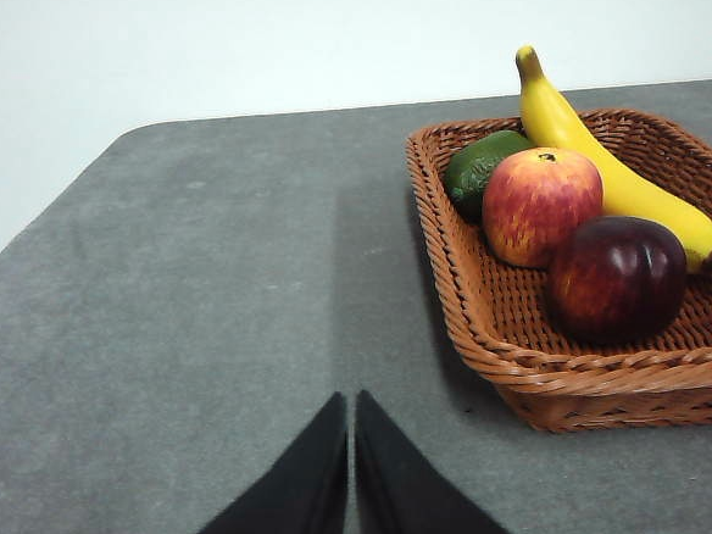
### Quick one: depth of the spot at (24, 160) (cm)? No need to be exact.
Somewhere near 73 centimetres.

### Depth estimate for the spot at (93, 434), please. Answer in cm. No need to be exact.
27 centimetres or so.

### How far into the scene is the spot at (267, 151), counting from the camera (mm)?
The spot at (267, 151) sits about 603 millimetres away.

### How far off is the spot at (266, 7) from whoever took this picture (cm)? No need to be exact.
65 centimetres or so.

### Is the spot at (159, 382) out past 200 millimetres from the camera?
Yes.

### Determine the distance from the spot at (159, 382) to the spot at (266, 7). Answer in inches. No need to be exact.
I'd say 20 inches.

